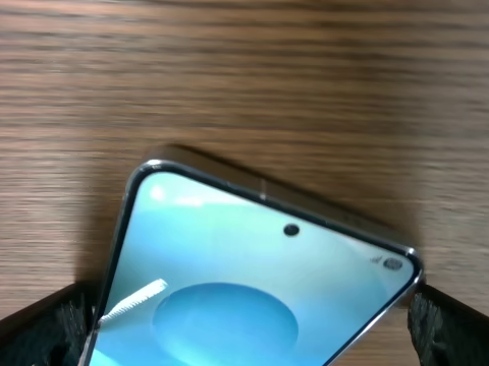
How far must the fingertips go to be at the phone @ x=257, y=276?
0.016 m
